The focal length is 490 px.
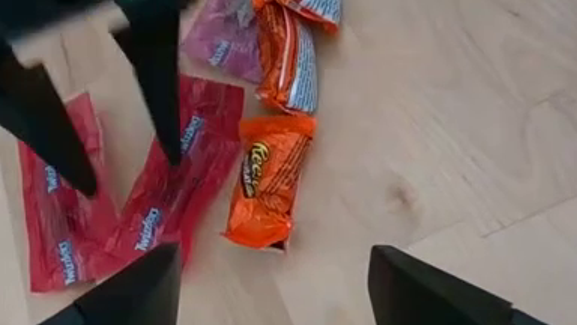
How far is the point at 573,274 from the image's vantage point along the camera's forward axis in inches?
8.49

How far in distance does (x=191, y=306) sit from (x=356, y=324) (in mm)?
83

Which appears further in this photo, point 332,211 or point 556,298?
point 332,211

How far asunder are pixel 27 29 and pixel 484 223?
0.21 metres

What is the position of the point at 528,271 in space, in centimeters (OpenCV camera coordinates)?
(10.1, 4.7, 22.0)

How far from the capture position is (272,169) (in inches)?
9.34

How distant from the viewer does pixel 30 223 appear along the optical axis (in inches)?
11.10

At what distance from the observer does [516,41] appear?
253mm

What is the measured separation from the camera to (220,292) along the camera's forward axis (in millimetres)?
245

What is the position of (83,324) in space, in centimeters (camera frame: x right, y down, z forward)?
(-2.8, 2.2, 6.4)

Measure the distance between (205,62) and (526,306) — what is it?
20.4 cm

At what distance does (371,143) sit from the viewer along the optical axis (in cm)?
25.2

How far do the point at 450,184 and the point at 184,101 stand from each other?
149 mm

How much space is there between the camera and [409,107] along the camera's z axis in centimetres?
25.4

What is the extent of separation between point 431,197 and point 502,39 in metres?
0.09

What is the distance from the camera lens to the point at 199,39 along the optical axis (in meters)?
0.29

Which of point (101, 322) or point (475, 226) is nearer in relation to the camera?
point (101, 322)

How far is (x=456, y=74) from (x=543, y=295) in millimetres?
109

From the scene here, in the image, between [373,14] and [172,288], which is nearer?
[172,288]

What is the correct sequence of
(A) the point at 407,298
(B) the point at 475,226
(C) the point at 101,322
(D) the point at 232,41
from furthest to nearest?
(D) the point at 232,41, (B) the point at 475,226, (A) the point at 407,298, (C) the point at 101,322

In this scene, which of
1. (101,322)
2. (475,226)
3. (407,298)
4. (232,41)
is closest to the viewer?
(101,322)

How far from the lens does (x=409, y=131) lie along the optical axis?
250mm

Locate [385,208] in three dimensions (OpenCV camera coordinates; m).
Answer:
(0.045, 0.022, 0.240)
